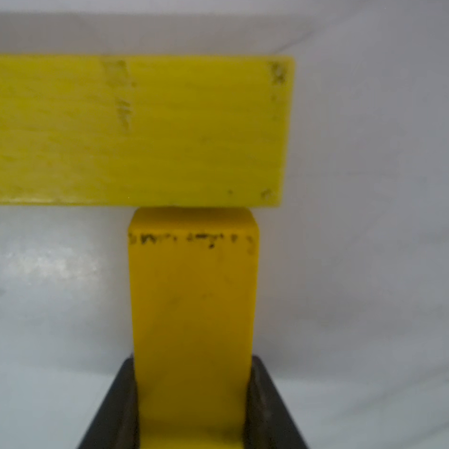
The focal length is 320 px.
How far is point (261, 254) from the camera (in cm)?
8.7
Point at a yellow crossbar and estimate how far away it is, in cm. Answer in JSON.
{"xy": [65, 126], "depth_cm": 6.3}
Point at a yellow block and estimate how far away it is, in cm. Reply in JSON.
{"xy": [192, 289], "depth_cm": 7.1}
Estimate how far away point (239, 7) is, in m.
0.069
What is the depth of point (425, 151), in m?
0.078
